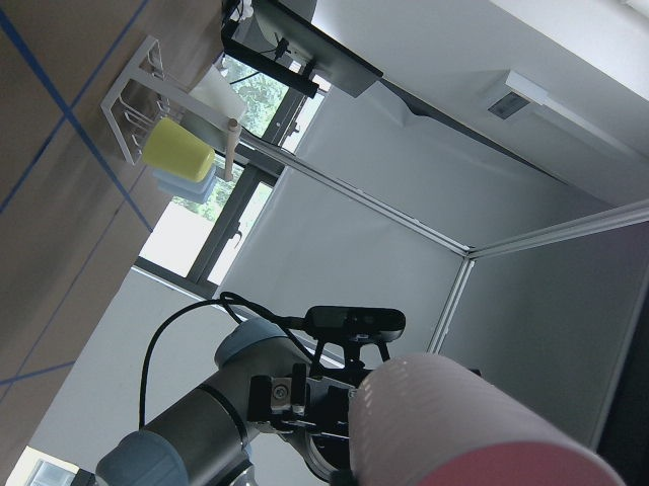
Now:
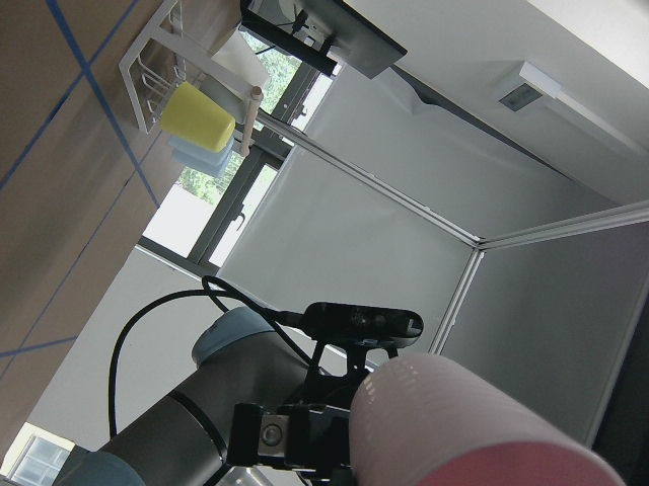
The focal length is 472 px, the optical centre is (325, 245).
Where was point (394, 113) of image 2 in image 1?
[386, 126]
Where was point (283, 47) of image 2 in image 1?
[266, 72]
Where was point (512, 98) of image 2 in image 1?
[500, 107]
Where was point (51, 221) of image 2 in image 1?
[41, 254]
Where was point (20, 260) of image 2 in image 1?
[13, 294]
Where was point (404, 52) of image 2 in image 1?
[379, 73]
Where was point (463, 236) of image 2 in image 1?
[453, 246]
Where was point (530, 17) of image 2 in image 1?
[513, 28]
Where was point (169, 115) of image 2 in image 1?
[151, 150]
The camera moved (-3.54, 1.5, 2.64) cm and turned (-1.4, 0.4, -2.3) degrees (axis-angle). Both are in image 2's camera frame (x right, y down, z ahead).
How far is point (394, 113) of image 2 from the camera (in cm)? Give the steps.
Match in image 1: (386, 126)
Lens distortion: small
Corrected for the turn = (386, 126) rotated by (1.4, -0.4, 2.3) degrees = (388, 116)
Shift in x = 388 - 394 = -6 px, too small to triangulate
Depth by eye ≈ 299.2 cm
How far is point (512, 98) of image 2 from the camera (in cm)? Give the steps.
Match in image 1: (500, 107)
Lens distortion: small
Corrected for the turn = (500, 107) rotated by (1.4, -0.4, 2.3) degrees = (503, 102)
Shift in x = 503 - 512 = -9 px, too small to triangulate
Depth by eye ≈ 265.0 cm
